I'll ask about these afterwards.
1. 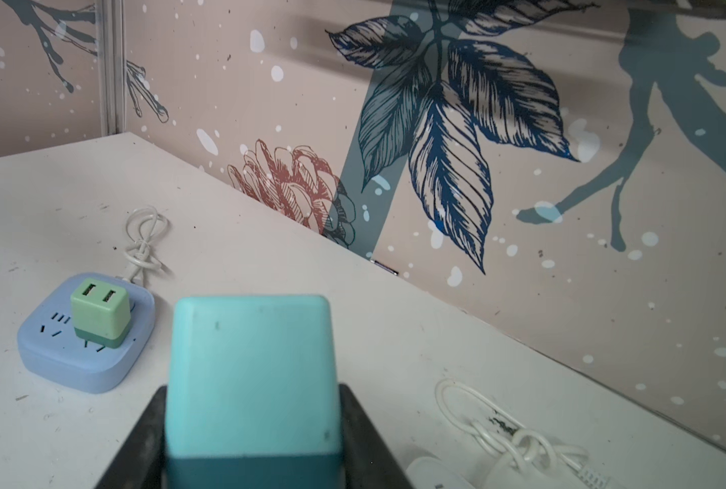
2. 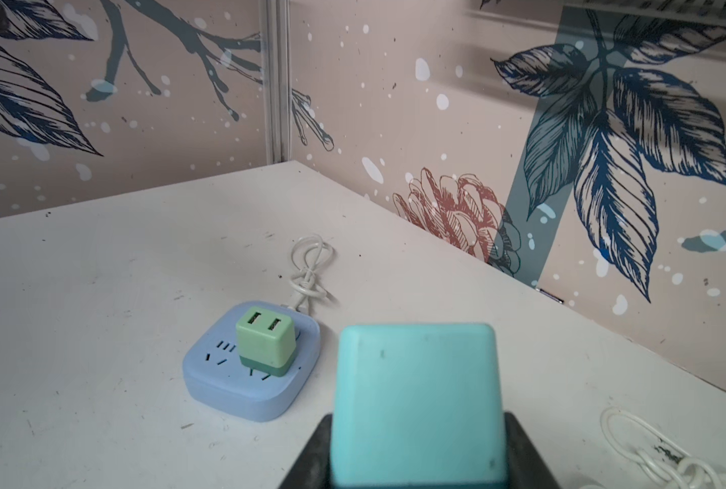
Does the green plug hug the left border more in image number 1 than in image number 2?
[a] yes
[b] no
a
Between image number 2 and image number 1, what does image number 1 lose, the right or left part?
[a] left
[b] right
a
